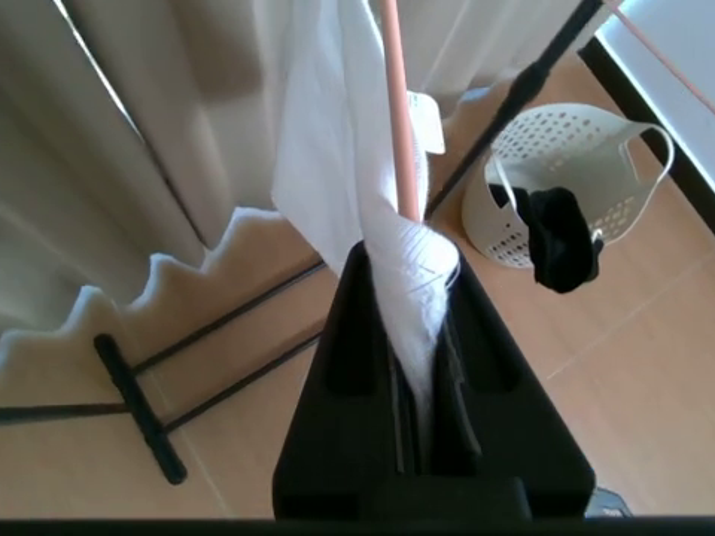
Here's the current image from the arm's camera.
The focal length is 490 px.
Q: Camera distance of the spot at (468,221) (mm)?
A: 1365
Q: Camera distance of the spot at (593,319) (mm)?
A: 1398
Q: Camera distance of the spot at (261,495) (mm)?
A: 1163
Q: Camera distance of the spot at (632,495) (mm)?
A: 1259
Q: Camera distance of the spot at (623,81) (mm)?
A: 1587
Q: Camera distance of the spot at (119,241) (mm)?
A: 1063
